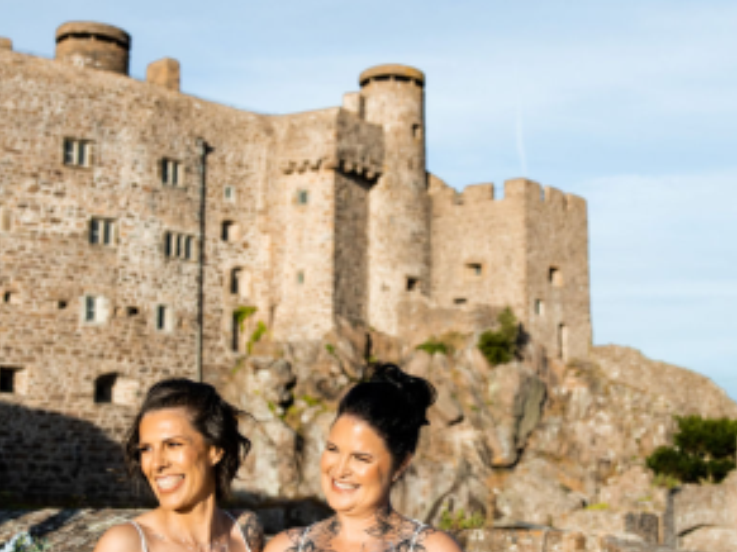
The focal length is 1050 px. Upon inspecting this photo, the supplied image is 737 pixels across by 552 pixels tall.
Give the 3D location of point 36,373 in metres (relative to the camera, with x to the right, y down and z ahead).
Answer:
(-9.74, 2.95, 32.49)

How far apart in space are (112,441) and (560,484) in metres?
14.7

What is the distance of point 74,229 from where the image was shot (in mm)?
34125

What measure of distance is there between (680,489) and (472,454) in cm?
740

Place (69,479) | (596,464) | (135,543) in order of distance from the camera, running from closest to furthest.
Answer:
(135,543)
(69,479)
(596,464)

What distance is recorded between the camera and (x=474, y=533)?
970 centimetres

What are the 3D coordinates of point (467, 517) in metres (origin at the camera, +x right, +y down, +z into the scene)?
(3.07, 7.55, 32.29)

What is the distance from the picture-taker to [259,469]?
33247 millimetres

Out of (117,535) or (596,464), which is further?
(596,464)

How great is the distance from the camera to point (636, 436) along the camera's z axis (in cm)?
3796

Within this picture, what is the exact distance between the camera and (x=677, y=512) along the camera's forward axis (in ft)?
100

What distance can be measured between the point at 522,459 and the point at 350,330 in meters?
7.57

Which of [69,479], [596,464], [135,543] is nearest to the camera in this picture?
[135,543]

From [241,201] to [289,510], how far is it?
12.5 m

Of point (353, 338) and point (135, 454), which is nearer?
point (135, 454)

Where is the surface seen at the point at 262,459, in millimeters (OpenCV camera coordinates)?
(-3300, 5787, 33354)

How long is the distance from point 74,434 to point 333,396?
7925 millimetres

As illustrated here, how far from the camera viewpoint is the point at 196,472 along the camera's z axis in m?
3.80

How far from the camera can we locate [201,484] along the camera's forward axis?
150 inches

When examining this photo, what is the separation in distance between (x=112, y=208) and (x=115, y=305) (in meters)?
3.09

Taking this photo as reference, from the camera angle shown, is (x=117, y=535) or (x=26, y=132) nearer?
(x=117, y=535)

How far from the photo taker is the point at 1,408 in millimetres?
31577

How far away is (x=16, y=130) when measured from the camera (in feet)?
110
